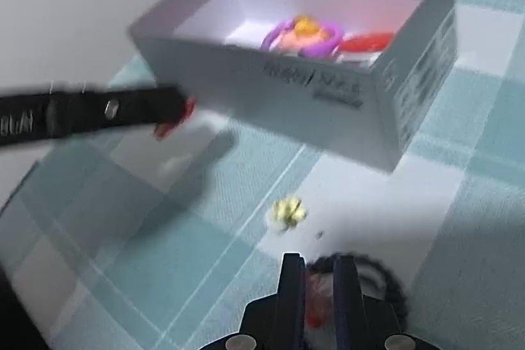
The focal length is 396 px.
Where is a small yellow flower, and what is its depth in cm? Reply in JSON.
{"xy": [288, 212], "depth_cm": 17.9}
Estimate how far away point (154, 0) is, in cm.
100.4
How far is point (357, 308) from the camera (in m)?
0.09
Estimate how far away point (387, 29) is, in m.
0.23
